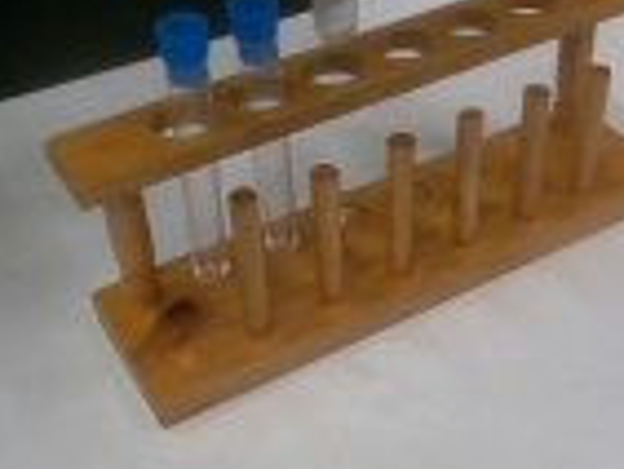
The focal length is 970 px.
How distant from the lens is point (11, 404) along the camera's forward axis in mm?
348

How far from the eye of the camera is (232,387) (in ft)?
1.105

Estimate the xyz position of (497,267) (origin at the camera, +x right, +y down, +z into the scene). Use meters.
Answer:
(0.073, 0.013, 0.378)

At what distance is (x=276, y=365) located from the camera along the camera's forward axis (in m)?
0.343

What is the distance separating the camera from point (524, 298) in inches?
14.64

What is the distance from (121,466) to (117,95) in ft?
0.839

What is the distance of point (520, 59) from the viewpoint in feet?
1.712

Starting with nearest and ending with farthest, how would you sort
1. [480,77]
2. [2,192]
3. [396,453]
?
[396,453] → [2,192] → [480,77]

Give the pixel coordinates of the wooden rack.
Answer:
(369, 201)

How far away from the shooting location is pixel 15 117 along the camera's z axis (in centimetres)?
51.3

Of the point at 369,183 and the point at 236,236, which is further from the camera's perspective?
the point at 369,183

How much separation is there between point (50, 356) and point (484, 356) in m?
0.163

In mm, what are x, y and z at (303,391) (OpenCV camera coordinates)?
(-3, 56, 341)

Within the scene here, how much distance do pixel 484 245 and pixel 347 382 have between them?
8.0cm

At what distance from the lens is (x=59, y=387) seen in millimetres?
354

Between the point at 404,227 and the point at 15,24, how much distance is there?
3.526 feet

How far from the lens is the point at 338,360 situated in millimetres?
353

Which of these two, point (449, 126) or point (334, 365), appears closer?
point (334, 365)
